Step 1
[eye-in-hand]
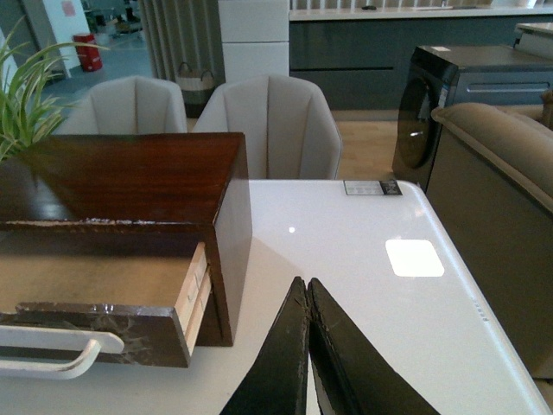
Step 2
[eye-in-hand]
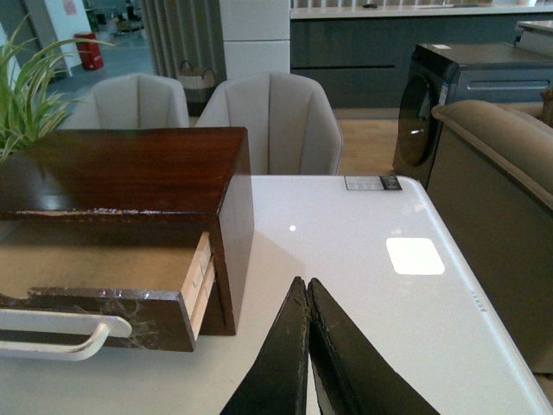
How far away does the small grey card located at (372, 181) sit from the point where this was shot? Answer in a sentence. The photo places the small grey card located at (372, 181) at a depth of 87.7 cm.
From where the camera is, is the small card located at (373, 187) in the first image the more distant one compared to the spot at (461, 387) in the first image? yep
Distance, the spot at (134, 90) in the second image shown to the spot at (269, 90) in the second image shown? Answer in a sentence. As the crow flies, the spot at (134, 90) in the second image shown to the spot at (269, 90) in the second image shown is 48.1 cm.
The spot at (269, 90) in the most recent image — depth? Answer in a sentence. The z-distance from the camera to the spot at (269, 90) in the most recent image is 118.4 cm.
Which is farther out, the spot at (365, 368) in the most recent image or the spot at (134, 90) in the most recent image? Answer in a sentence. Measured from the camera, the farther of the spot at (365, 368) in the most recent image and the spot at (134, 90) in the most recent image is the spot at (134, 90) in the most recent image.
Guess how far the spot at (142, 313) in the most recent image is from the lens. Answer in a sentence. Looking through the camera, the spot at (142, 313) in the most recent image is about 30.3 cm away.
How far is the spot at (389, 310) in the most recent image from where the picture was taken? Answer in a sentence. Along the camera's viewing axis, the spot at (389, 310) in the most recent image is 54.4 cm out.
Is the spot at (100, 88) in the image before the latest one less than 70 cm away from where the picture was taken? nope
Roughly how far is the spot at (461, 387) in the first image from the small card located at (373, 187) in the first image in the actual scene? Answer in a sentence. The distance separating the spot at (461, 387) in the first image and the small card located at (373, 187) in the first image is roughly 51.1 cm.
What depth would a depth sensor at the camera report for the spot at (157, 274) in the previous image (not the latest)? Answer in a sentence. The distance between the lens and the spot at (157, 274) in the previous image (not the latest) is 41.9 cm.
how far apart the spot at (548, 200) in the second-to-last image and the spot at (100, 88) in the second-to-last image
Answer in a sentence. The Euclidean distance from the spot at (548, 200) in the second-to-last image to the spot at (100, 88) in the second-to-last image measures 146.7 cm.
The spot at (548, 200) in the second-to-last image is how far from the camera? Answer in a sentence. Seen from the camera, the spot at (548, 200) in the second-to-last image lies at a depth of 100.8 cm.
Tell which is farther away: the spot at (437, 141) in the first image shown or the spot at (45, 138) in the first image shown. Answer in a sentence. As for the spot at (437, 141) in the first image shown and the spot at (45, 138) in the first image shown, the farther away is the spot at (437, 141) in the first image shown.
